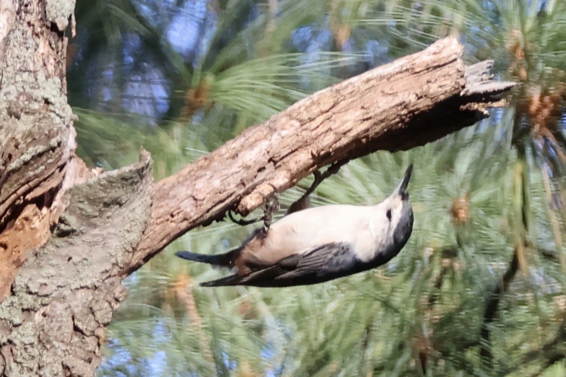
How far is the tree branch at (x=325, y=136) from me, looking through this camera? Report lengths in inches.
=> The range from the camera to the tree branch at (x=325, y=136) is 18.8 inches.
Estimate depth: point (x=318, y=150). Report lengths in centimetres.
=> The distance between the lens and point (x=318, y=150) is 47.9 centimetres.
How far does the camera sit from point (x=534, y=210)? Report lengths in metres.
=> From the lens, point (x=534, y=210) is about 0.557 metres away.
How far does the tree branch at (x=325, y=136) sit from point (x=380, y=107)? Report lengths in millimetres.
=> The straight-line distance between point (x=380, y=107) and the tree branch at (x=325, y=136) is 31 millimetres.
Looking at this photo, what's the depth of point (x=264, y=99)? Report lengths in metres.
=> The camera is separated from point (x=264, y=99) by 0.586 metres.
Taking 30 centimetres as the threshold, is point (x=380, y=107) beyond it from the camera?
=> Yes
